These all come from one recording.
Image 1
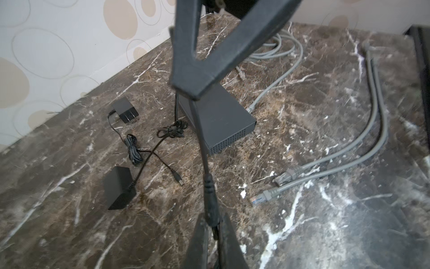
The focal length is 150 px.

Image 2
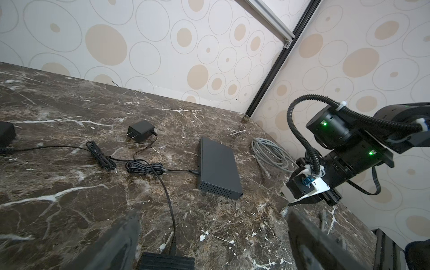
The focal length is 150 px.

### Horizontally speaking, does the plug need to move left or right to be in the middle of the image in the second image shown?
right

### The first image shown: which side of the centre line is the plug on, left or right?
left

